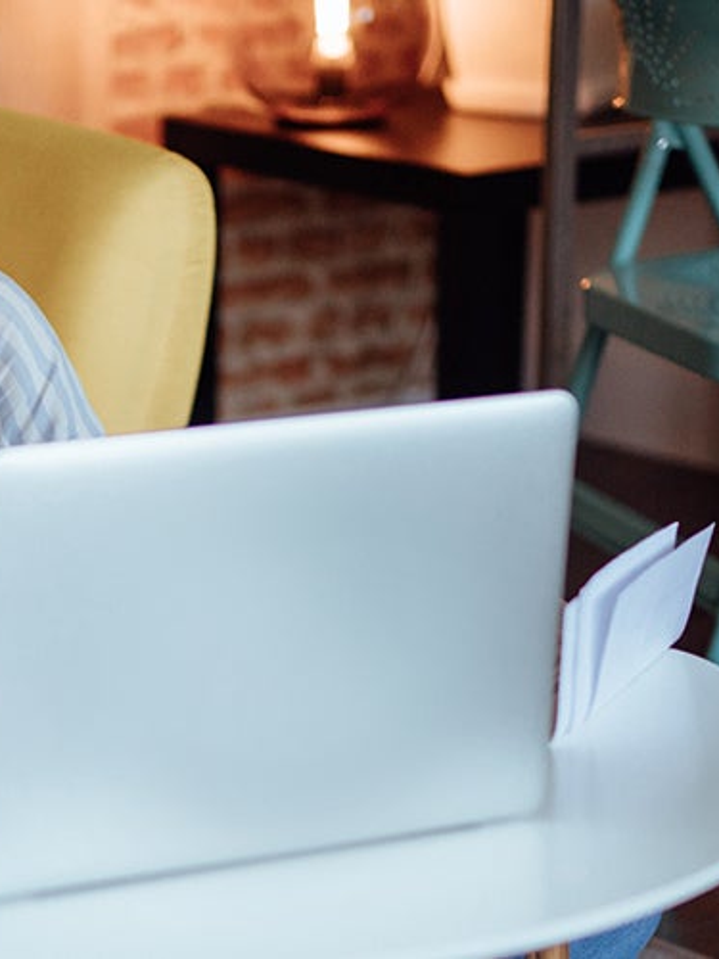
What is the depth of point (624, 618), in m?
1.351
